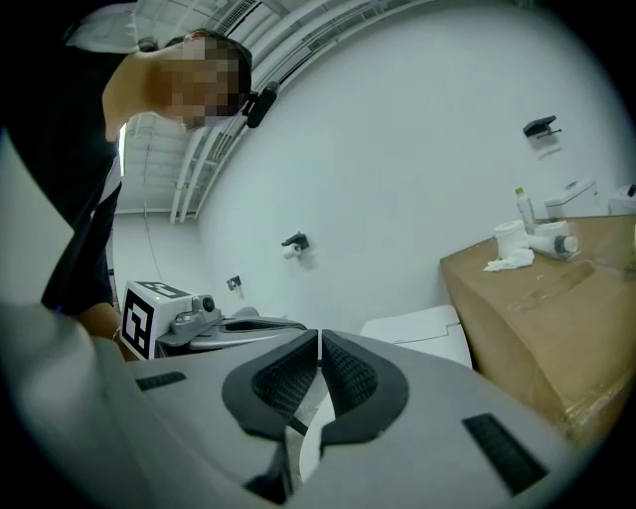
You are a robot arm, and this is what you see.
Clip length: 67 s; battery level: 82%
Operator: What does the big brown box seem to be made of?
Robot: It seems to be made of cardboard.
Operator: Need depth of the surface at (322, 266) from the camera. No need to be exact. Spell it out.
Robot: forty inches
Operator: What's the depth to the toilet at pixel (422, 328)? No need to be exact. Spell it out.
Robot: eighteen inches
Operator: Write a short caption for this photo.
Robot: A gripper's view of a white-walled room with a person leaning in on the left.
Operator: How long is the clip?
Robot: 67 s
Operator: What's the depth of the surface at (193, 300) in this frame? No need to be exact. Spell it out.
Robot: six inches
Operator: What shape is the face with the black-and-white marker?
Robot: It looks roughly square.
